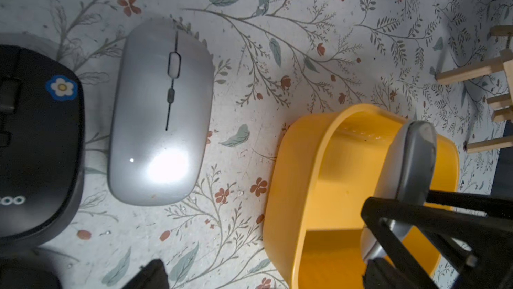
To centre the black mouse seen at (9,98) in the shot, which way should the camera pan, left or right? left
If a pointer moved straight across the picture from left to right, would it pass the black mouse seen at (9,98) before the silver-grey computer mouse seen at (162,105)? yes
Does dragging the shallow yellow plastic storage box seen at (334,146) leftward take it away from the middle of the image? no
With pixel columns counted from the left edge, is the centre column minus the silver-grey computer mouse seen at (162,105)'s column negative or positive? positive
